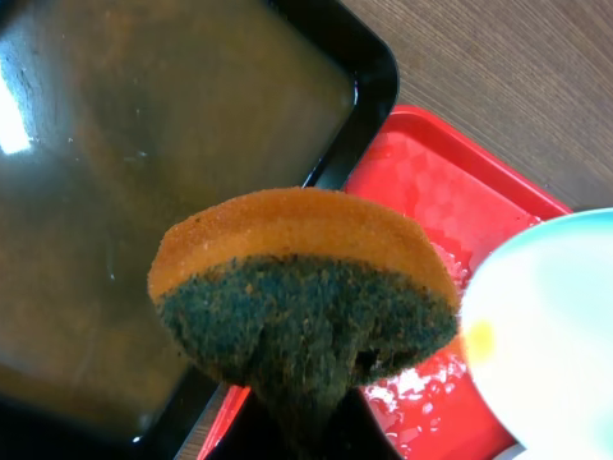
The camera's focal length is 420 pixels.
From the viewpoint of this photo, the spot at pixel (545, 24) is 30.7 cm away.
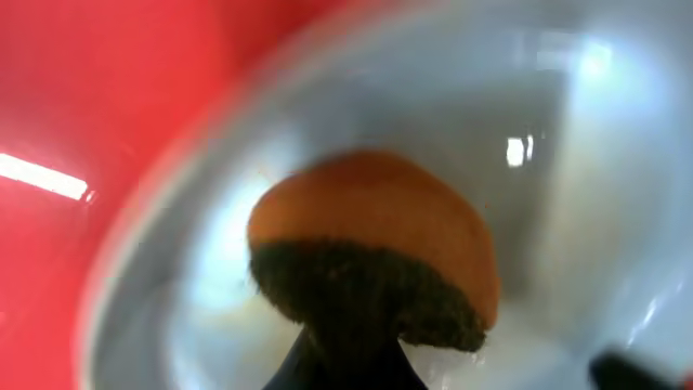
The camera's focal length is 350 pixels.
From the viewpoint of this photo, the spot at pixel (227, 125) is 6.7 cm away.
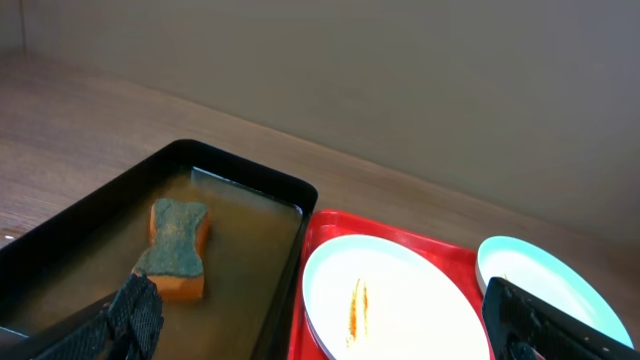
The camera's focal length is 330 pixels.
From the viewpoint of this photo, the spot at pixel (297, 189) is 40.9 cm away.
